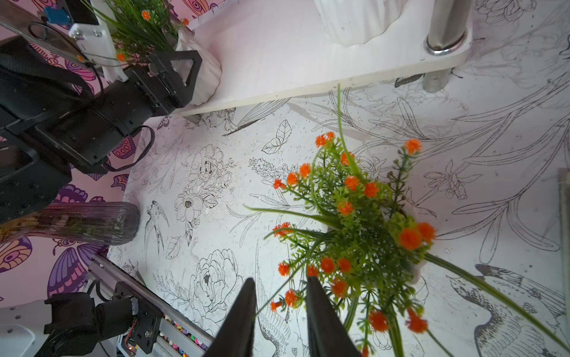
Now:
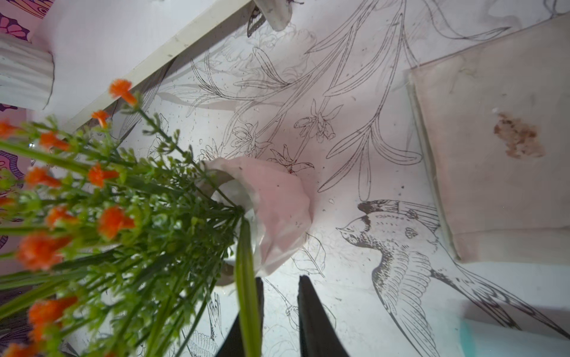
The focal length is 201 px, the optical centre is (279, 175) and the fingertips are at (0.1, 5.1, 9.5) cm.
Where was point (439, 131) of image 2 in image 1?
out of view
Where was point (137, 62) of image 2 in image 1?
[305, 84]
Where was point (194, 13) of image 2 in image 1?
[379, 67]
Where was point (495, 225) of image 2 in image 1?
out of view
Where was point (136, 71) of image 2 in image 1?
[301, 90]
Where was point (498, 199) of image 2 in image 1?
out of view
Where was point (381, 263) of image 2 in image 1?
[489, 323]
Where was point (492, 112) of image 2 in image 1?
out of view
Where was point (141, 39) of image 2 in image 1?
[314, 68]
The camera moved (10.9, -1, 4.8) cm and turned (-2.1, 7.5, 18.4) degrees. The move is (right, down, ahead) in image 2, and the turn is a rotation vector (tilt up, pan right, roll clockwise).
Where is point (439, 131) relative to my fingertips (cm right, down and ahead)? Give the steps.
In image 1: out of view, so can't triangulate
Estimated depth ~ 13.8 cm
Right of the camera ~ 11.1 cm
Down from the camera ~ -2.8 cm
From the fingertips = (right, down, depth) - fingertips = (11.1, -2.8, 13.8) - (0.1, 5.1, 9.5) = (11.0, -7.9, 4.3) cm
Would closing now pinch that exact spot? no
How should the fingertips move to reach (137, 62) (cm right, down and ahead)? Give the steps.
In image 1: (305, 84)
Lens distortion: small
Corrected for the turn = (305, 84) rotated by (2.1, -7.5, -18.4) degrees = (247, 76)
Shift in x = 247 - 137 = 110 px
Pixels from centre = 247 - 279 = -32 px
Depth = (focal length * move right - pixels from centre * move ahead) / shift = (201 * 10.9 - (-32) * 4.8) / 110 = (2190.9 - (-153.6)) / 110 = 2344.5 / 110 = 21.3 cm
Right of the camera ~ -15.2 cm
Down from the camera ~ -11.1 cm
From the fingertips = (right, down, depth) - fingertips = (-15.2, -11.1, 21.3) - (0.1, 5.1, 9.5) = (-15.3, -16.2, 11.8) cm
Would closing now pinch that exact spot? no
